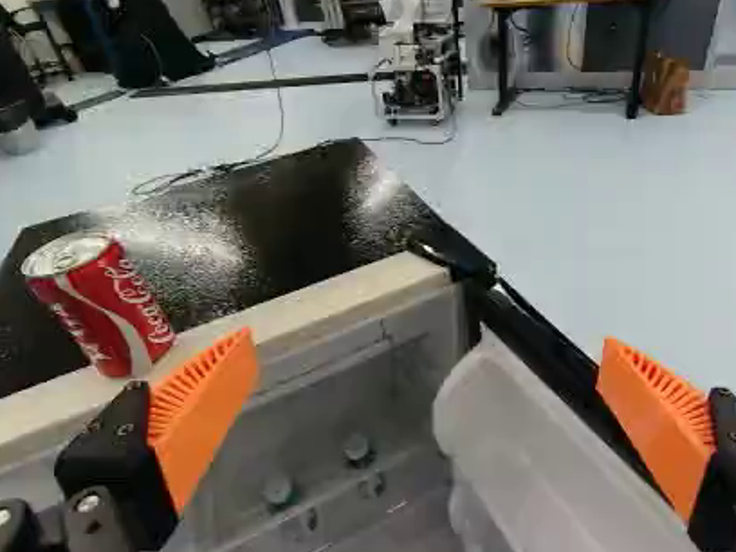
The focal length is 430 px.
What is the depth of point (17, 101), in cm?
330.5
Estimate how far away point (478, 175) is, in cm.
233.1
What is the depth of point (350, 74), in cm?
437.2
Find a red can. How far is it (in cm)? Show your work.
Pixel: (80, 275)
Edges: (54, 241), (154, 360)
Apparent span = √((154 - 54)² + (360 - 241)²) = 155 px
True span ≈ 10.9 cm
Distance from the camera = focal length × true span / apparent span = 430 × 10.9 / 155 = 30.2 cm
